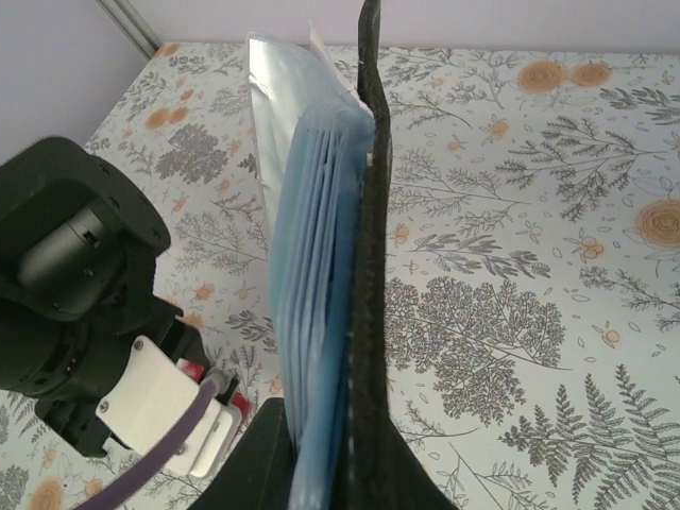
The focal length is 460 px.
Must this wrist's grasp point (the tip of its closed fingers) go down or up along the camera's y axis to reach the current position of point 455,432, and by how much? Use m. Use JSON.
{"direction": "down", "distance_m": 0.087}

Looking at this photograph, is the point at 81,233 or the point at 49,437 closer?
the point at 81,233

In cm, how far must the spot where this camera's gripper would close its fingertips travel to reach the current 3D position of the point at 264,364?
30.8

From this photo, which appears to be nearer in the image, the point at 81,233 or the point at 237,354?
the point at 81,233

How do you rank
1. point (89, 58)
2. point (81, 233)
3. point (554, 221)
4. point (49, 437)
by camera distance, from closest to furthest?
point (81, 233) → point (554, 221) → point (49, 437) → point (89, 58)

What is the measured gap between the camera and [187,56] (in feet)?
2.27

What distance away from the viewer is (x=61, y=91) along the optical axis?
0.68 metres

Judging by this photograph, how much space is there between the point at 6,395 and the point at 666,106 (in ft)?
2.29

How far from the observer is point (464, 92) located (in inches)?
17.89

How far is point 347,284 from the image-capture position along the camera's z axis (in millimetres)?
77

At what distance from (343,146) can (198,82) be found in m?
0.64

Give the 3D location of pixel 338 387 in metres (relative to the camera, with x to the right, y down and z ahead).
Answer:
(0.000, 0.020, 0.070)

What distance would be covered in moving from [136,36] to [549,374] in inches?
30.57

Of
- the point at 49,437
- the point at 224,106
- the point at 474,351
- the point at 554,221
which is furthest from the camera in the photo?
the point at 224,106

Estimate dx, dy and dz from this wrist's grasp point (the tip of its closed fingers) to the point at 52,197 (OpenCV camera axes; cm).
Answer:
(-11.3, -5.8, 8.2)

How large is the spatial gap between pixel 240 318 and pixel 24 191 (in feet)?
0.87

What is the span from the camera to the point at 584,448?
284 millimetres

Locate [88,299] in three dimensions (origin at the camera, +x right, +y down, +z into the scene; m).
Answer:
(-0.115, 0.020, 0.203)

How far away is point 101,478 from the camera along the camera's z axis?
0.40m

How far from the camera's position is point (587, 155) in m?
0.38

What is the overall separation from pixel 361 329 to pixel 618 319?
0.30 meters

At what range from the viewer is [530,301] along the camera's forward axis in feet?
1.11

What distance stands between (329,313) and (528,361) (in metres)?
0.28

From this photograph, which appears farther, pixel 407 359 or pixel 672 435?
pixel 407 359

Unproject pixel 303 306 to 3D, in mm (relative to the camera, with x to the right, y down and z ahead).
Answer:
(-6, 8, 74)

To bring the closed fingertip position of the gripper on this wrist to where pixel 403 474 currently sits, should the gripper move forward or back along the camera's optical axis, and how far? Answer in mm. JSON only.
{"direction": "back", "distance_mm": 33}

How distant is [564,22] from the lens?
1.365 ft
